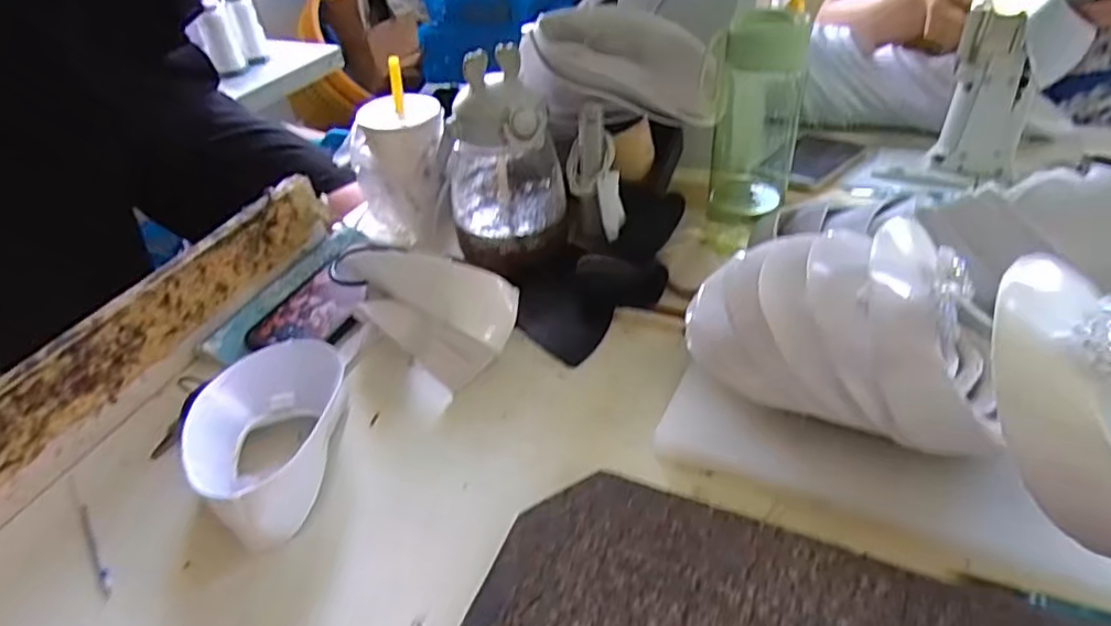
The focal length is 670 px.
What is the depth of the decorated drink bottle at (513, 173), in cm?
64.5
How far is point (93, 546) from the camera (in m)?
0.469
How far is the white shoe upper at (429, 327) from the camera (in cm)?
59.0
